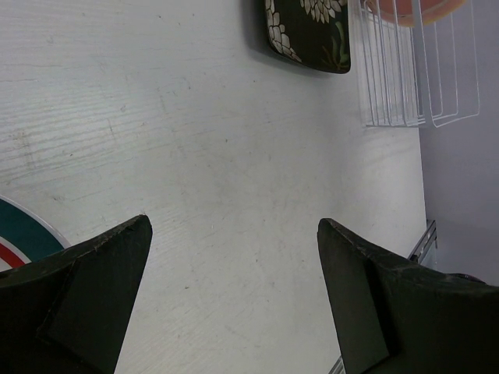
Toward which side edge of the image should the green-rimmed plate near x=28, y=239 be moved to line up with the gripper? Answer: right
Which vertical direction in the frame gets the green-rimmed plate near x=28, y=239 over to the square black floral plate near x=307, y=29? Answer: up
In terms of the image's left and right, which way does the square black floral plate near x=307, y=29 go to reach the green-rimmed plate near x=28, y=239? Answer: left
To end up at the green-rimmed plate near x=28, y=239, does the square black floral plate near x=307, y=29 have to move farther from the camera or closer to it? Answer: closer
